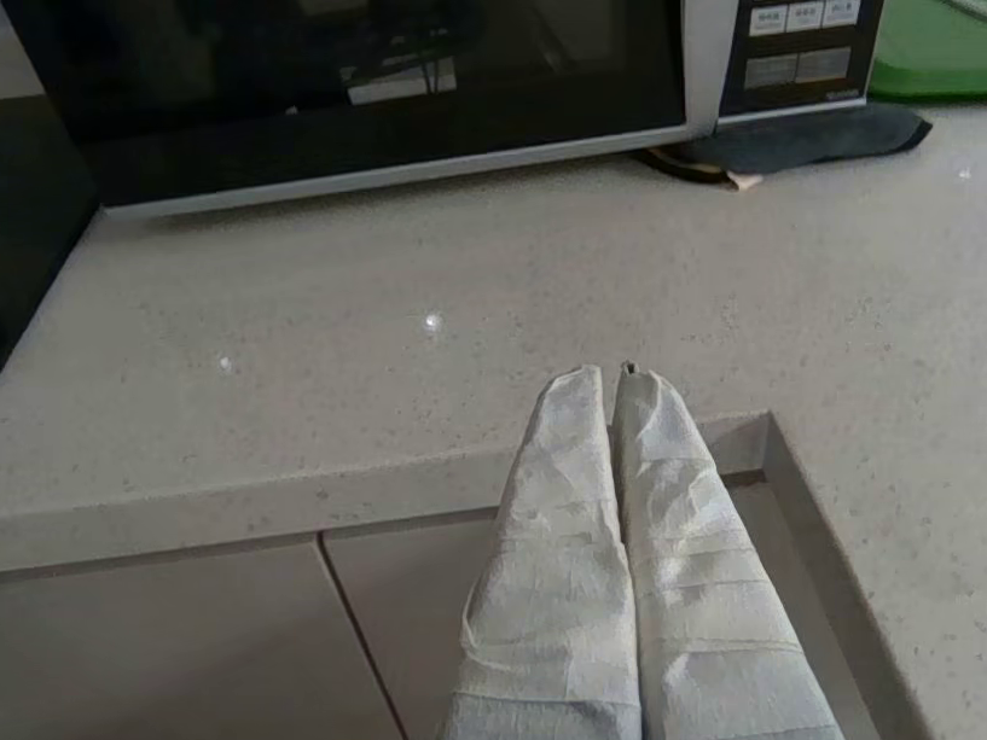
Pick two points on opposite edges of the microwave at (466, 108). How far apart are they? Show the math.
True size ≈ 46.7 cm
Edge pixels: (54, 108), (836, 108)
Apparent size = 836 - 54 = 782 px
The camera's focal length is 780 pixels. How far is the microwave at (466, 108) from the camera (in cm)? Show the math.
Distance from the camera = focal length × true size / apparent size = 780 × 46.7 / 782 = 46.6 cm
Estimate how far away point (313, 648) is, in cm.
43.6
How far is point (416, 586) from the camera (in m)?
0.400
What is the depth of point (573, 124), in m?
0.474
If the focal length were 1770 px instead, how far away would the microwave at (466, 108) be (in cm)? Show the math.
Distance from the camera = focal length × true size / apparent size = 1770 × 46.7 / 782 = 105.7 cm
